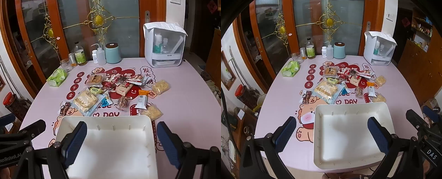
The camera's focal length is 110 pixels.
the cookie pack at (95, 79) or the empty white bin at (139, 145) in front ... The empty white bin
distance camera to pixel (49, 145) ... 36.9cm
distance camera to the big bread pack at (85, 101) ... 49.4cm
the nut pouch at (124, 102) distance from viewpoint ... 46.4cm
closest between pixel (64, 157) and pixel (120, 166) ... Pixel (64, 157)
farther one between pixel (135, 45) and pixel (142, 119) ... Pixel (135, 45)
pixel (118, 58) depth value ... 76.9cm
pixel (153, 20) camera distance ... 61.6cm
